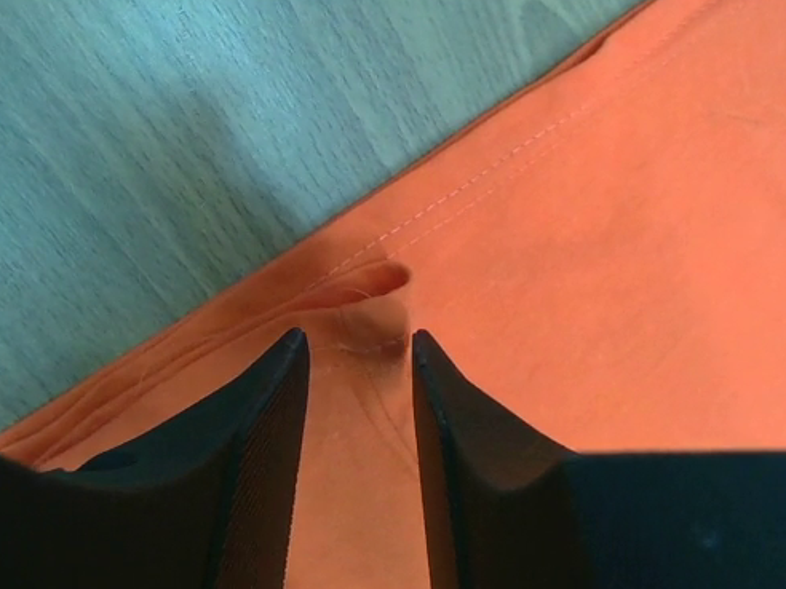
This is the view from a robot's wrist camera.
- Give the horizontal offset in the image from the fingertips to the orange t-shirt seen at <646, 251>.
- right 9.0 centimeters
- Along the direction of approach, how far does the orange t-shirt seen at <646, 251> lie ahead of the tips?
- 5.0 centimeters
